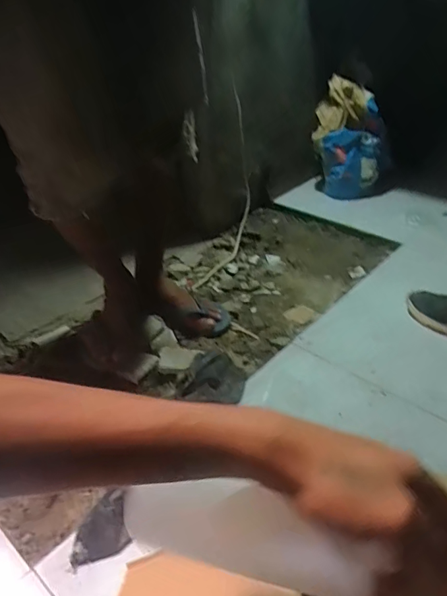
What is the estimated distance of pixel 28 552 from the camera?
0.62 metres

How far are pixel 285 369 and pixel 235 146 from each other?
34.02 inches

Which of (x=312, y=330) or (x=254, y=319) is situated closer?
(x=312, y=330)

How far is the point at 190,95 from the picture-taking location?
83.2 cm

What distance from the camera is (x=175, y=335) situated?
105.1 cm

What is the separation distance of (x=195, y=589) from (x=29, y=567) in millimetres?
314

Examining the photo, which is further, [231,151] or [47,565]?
[231,151]

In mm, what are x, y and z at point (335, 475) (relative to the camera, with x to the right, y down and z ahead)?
(58, 91, 231)

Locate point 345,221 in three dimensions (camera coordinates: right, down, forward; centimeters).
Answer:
(42.0, -26.1, 154.2)

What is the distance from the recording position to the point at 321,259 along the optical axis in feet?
4.45

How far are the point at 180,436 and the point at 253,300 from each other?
95.6 cm

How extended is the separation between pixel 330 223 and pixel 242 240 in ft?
1.06

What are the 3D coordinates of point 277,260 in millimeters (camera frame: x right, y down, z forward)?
(165, -113, 1362)

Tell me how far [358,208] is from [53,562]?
141.1 centimetres

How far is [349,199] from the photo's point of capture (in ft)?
5.50

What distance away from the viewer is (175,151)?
2.986 ft

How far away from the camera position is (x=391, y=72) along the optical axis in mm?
1691

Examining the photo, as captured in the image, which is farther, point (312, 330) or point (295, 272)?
point (295, 272)

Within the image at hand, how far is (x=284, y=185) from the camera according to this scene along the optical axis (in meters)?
1.88

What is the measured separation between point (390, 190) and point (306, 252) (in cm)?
54.3

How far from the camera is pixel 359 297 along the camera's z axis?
1.11 meters

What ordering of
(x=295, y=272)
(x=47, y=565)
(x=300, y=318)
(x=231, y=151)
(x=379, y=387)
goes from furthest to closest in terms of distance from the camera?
(x=231, y=151), (x=295, y=272), (x=300, y=318), (x=379, y=387), (x=47, y=565)

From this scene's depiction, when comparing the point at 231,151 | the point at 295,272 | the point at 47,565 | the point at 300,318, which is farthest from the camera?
the point at 231,151
